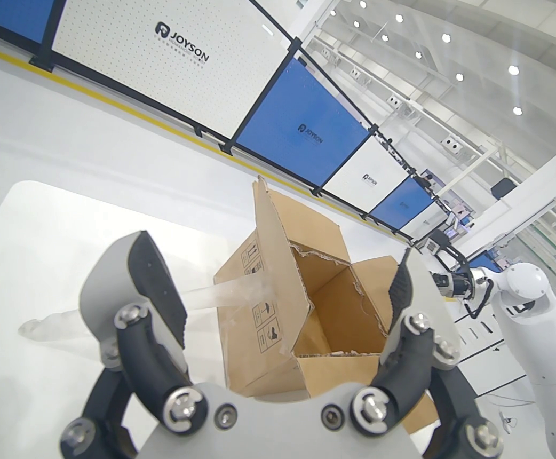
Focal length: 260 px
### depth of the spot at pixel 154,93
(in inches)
Maybe 81.3 inches.

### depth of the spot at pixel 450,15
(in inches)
Maybe 191.9 inches.

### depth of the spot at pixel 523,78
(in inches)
Maybe 177.0 inches.

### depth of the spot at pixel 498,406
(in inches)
Maybe 94.7 inches.

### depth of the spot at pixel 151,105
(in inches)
Maybe 83.1 inches.

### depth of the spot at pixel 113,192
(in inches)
Maybe 53.0 inches.

